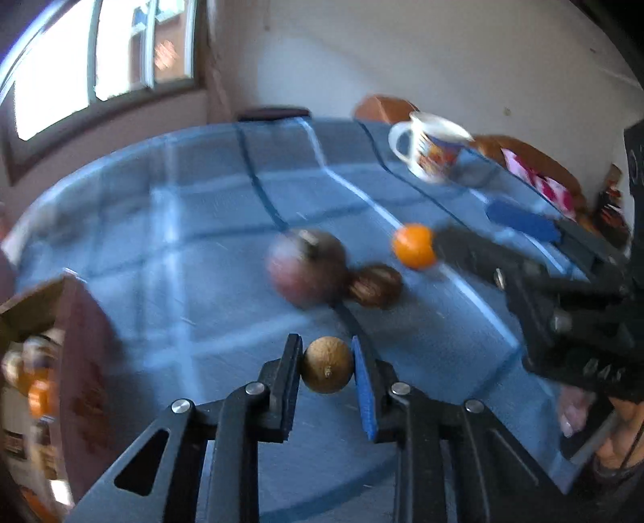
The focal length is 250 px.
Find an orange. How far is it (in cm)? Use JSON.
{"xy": [414, 245], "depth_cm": 18.5}
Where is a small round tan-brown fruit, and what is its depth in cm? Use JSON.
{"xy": [328, 364], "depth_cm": 10.3}
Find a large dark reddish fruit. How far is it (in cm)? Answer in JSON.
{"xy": [305, 267], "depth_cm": 13.4}
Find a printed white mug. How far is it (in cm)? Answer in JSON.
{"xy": [433, 146], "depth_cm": 30.4}
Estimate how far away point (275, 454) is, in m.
0.097
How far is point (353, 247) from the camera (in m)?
0.210
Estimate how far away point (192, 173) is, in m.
0.260
